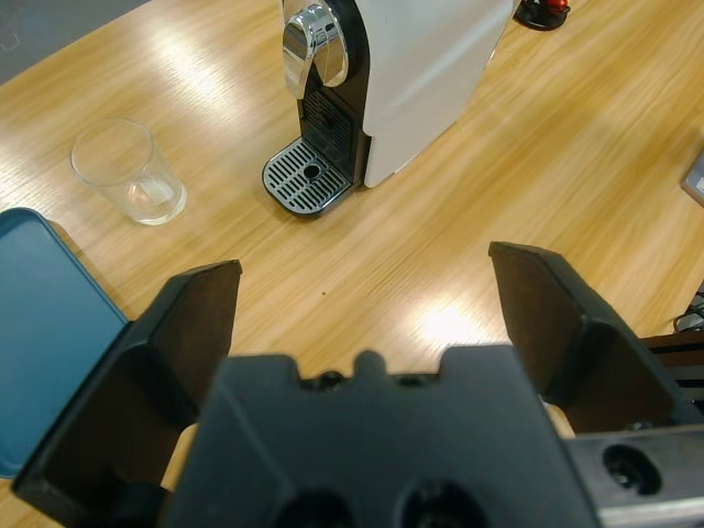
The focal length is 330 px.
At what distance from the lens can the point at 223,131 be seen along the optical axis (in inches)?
15.66

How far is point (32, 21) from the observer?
1.301 m

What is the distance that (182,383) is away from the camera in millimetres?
81

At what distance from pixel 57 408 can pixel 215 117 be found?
35.5cm

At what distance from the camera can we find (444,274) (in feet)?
1.245

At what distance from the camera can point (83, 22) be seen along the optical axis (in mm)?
1322

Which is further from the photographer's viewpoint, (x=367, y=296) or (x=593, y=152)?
(x=593, y=152)

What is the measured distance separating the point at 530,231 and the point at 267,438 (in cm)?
43.4

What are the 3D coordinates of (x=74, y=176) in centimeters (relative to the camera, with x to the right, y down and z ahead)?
(-32.2, -12.3, 36.3)

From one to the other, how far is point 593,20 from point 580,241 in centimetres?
41.9

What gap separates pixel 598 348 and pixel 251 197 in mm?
374

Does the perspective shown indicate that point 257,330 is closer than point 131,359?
No

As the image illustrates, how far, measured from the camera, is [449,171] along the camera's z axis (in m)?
0.417

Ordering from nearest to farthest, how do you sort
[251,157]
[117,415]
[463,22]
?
[117,415] → [463,22] → [251,157]

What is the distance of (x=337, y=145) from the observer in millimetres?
334

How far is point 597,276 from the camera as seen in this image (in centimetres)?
39.8

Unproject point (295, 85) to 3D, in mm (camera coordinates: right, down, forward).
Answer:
(-48, -150, 245)

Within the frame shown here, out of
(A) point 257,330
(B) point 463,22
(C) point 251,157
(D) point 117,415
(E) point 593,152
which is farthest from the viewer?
(E) point 593,152

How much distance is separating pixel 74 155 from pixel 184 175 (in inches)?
4.18

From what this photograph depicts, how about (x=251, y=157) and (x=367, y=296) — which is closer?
(x=367, y=296)

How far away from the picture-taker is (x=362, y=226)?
38.5 centimetres

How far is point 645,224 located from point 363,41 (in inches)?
17.19

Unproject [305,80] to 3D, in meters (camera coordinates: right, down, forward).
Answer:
(-0.040, -0.150, 0.239)
